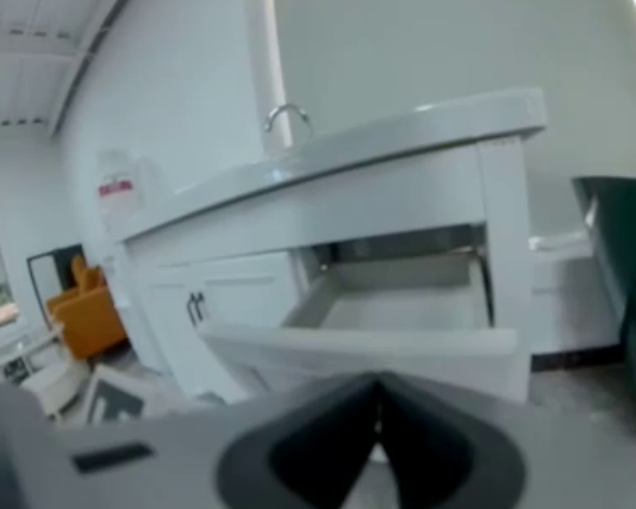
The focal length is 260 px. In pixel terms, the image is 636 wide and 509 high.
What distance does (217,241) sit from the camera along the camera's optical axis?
1.589 ft

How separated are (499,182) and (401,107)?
72.7 centimetres

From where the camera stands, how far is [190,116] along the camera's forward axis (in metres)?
1.130

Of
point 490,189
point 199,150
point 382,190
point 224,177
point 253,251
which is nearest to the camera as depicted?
point 490,189

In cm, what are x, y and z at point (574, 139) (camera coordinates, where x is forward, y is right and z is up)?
(52.2, 80.6, 38.4)

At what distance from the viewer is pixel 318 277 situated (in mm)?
432

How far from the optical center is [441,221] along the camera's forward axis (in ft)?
0.914

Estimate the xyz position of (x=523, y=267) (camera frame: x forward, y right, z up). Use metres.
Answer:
(0.242, 0.242, -0.016)

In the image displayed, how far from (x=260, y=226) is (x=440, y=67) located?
820 millimetres

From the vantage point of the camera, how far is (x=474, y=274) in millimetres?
288

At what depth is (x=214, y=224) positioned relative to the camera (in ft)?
1.555

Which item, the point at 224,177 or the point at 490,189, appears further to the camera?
the point at 224,177

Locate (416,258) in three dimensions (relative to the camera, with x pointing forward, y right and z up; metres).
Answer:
(0.368, 0.149, -0.007)

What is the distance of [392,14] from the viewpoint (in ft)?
2.311

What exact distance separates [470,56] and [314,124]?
64.2cm

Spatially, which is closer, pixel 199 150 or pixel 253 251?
pixel 253 251

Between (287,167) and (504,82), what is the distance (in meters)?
0.813

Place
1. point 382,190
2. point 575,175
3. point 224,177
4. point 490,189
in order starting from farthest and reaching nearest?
point 575,175
point 224,177
point 382,190
point 490,189

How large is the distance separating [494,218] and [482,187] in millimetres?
39

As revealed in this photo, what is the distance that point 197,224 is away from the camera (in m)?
0.499

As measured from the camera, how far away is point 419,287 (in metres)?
0.383

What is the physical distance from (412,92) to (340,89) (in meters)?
0.290

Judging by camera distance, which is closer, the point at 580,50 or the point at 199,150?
the point at 580,50
